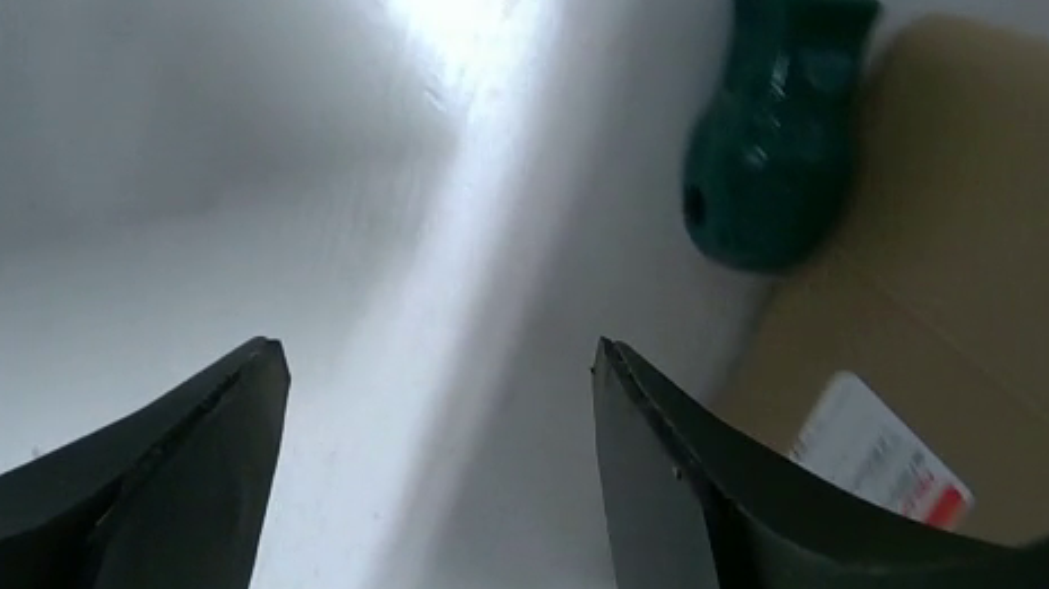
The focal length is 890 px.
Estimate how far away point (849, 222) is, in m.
0.196
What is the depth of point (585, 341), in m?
0.219
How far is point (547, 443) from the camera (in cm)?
23.3
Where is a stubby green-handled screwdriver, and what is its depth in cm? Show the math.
Position in the image: (772, 125)
Edges: (734, 4), (867, 40)
Size in the image = √((867 - 734)² + (40 - 4)²) = 138 px
True size ≈ 2.7 cm
Distance = focal length · true size / size in the image = 890 · 2.7 / 138 = 17.4 cm
